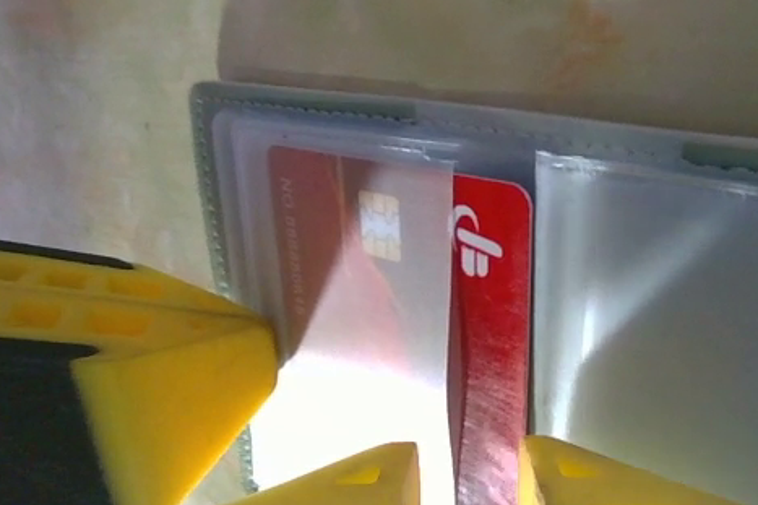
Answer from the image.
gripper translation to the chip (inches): 0.6 left, 1.0 up, 1.1 forward
